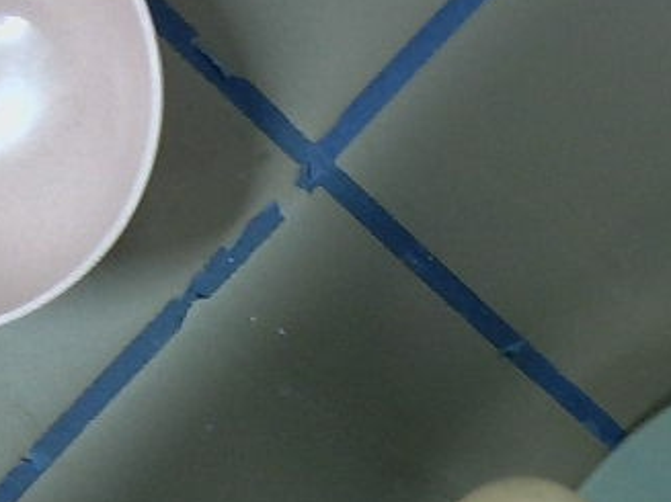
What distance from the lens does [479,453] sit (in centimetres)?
35.1

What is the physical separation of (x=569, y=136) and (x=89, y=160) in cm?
16.9

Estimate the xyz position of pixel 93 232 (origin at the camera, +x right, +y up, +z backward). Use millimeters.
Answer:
(-77, 6, -317)

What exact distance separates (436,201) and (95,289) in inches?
4.92

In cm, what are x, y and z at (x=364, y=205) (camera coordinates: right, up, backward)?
(1.1, 1.6, -34.6)

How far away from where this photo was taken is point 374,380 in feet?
1.148

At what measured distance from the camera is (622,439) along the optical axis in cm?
35.1

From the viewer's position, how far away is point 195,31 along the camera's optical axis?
344 mm

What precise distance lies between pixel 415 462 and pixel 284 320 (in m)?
0.072

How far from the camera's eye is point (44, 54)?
33.6 cm

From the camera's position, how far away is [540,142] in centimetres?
34.7

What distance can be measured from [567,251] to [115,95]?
168 mm

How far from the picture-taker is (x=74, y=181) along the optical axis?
33.3cm

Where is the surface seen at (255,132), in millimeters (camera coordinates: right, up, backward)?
(-28, 42, -346)

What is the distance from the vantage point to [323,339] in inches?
13.74

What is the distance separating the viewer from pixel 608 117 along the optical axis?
0.347 m

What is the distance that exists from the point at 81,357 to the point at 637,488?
7.77 inches

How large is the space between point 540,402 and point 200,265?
135 mm
